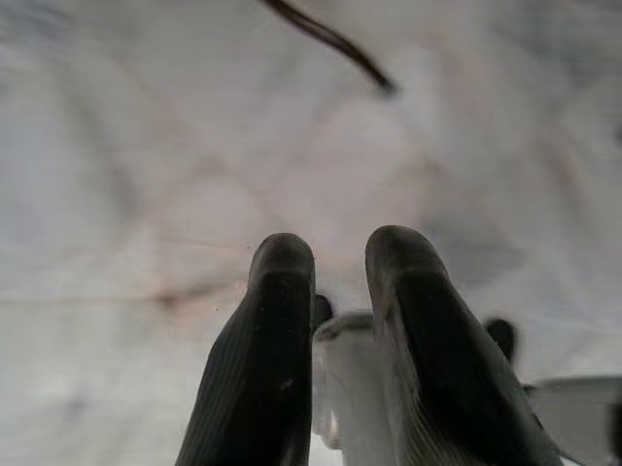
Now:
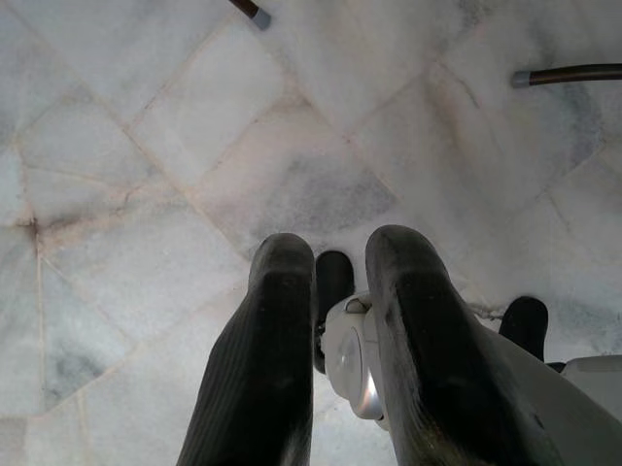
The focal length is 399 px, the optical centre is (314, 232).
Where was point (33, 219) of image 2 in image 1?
[165, 291]
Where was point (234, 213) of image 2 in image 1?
hidden
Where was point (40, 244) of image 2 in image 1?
[173, 316]
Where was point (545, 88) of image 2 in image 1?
out of view
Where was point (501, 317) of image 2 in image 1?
out of view
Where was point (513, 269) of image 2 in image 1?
out of view
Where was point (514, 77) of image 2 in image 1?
out of view
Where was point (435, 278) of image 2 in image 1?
on the gripper
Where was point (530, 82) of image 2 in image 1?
out of view
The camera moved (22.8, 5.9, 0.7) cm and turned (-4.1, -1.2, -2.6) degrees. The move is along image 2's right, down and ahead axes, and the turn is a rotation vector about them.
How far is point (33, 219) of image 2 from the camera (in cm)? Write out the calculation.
Match in image 1: (165, 291)
Lens distortion: small
Corrected for the turn = (165, 291) rotated by (4.1, 1.2, 2.6) degrees = (174, 255)
Shift in x = 174 - 33 = 141 px
Pixels from centre = 174 - 314 = -140 px
Depth = (focal length * move right - pixels from centre * move ahead) / shift = (399 * 22.8 - (-140) * 0.7) / 141 = (9097.2 - (-98)) / 141 = 9195.2 / 141 = 65.2 cm
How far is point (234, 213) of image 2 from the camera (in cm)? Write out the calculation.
Match in image 1: hidden, so can't triangulate
Depth ~ 64.1 cm
